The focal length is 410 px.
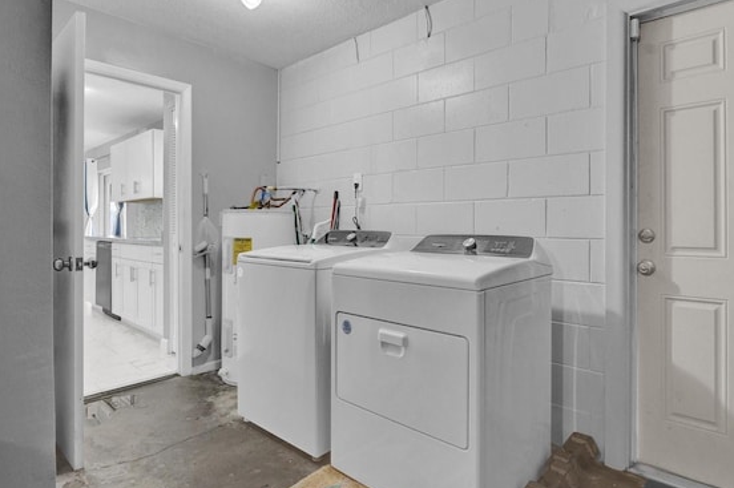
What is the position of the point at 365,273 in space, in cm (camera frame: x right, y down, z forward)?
(0, 11, 161)

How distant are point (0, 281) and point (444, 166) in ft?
6.43

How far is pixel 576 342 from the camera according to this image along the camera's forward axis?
72.1 inches

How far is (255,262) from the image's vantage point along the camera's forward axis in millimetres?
2118

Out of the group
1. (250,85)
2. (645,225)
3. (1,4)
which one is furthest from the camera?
(250,85)

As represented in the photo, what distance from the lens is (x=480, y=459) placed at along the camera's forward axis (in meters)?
1.30

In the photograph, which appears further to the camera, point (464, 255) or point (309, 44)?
point (309, 44)

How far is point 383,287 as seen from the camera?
5.05 feet

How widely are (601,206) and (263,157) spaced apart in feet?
8.19

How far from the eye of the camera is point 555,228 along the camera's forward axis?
188cm

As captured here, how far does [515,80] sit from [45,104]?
1.97m

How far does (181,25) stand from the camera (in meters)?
2.68

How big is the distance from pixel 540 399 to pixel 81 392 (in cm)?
192

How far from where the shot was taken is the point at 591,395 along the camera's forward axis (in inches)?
70.5

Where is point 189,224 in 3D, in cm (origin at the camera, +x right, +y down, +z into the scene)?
(-122, -14, 291)

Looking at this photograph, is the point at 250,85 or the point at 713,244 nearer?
the point at 713,244

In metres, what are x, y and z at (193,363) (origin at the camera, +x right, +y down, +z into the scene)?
(-1.21, 0.84, 2.97)

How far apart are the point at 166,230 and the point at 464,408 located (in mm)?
2935

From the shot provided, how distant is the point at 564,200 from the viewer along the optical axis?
1847mm

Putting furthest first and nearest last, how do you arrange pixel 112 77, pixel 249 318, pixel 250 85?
1. pixel 250 85
2. pixel 112 77
3. pixel 249 318

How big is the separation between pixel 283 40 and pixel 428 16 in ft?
3.52

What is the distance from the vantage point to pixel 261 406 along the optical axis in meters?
2.10

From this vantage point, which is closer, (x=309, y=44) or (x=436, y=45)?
(x=436, y=45)
